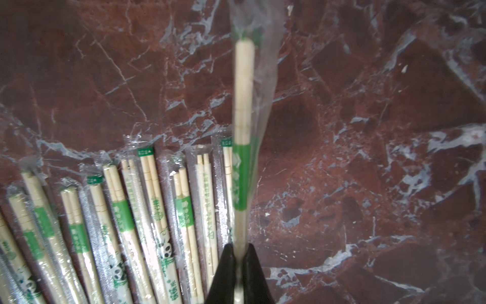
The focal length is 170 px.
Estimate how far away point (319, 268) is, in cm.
17.1
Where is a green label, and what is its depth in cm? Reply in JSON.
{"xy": [183, 203], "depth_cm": 14.9}
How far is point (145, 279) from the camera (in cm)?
16.7
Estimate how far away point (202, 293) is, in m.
0.170
